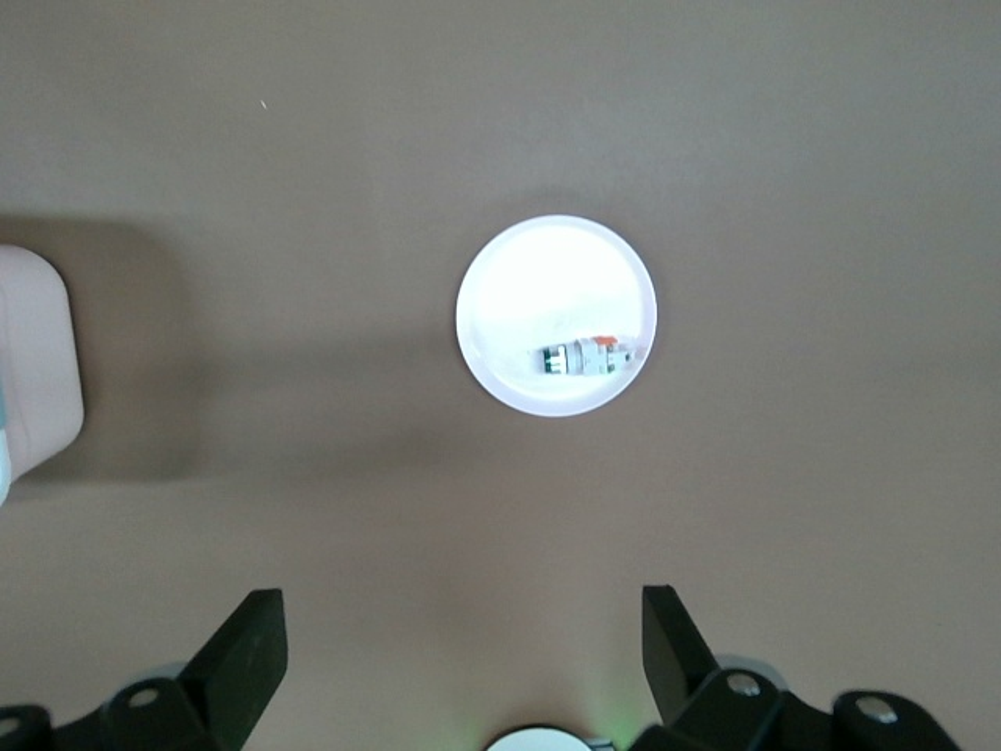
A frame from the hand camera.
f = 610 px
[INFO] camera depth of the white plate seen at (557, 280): 22 inches
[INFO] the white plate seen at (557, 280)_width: 7 inches
